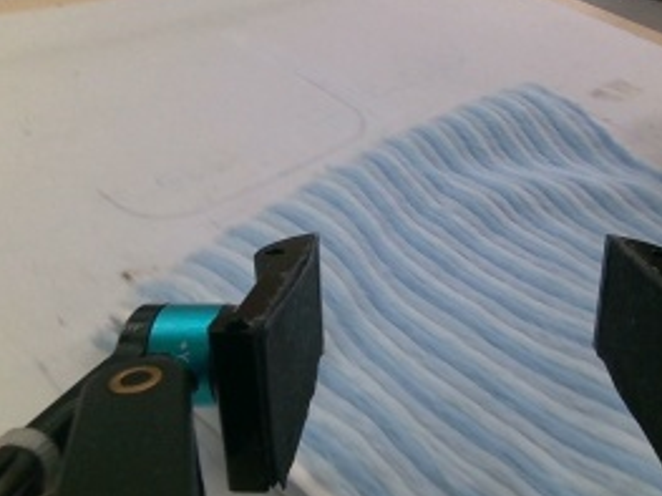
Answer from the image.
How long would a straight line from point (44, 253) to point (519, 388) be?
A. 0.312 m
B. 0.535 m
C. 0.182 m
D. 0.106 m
C
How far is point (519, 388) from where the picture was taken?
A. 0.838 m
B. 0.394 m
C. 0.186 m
C
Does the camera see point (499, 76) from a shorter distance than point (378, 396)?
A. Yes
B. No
B
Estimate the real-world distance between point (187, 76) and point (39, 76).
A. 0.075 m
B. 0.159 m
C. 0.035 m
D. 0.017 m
A
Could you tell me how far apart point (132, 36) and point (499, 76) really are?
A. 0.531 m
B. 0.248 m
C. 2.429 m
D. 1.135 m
B
